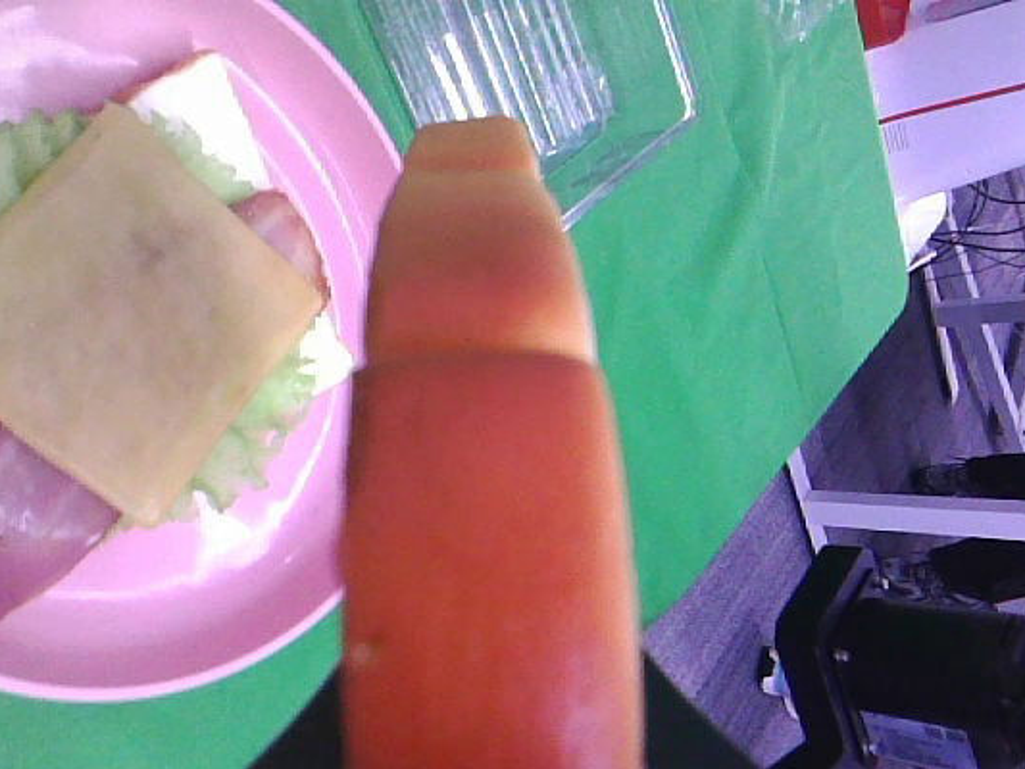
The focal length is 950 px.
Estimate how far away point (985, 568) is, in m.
2.218
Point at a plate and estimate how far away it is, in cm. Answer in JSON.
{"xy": [170, 606], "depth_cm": 28.0}
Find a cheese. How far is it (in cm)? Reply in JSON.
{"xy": [118, 316], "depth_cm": 24.9}
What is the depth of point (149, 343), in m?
0.254
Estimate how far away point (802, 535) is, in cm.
209.8
